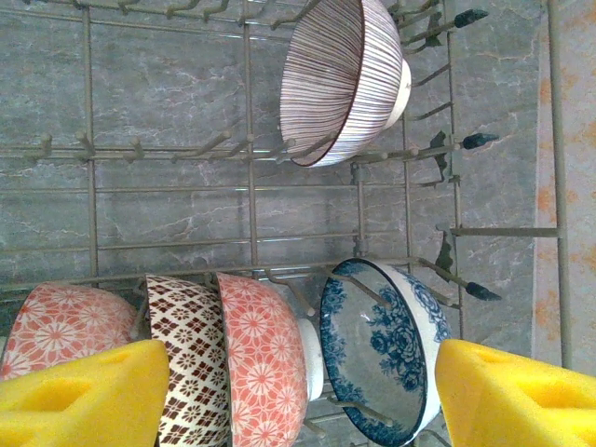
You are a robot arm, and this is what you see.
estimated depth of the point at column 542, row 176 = 40.7 centimeters
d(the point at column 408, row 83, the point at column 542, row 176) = 27.2 centimeters
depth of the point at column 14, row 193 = 26.1 centimeters
